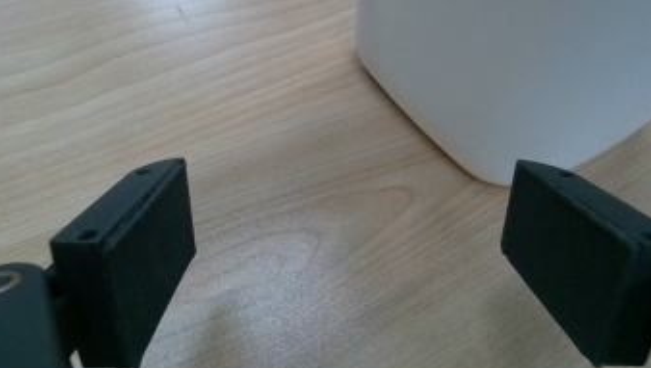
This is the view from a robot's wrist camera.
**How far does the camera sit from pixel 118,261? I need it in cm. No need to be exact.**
7

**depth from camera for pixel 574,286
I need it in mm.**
83

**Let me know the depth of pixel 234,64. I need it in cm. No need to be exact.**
18

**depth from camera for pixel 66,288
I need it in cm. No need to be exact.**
7

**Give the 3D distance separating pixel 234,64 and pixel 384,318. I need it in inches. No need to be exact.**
5

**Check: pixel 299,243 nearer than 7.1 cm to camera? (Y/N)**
N.

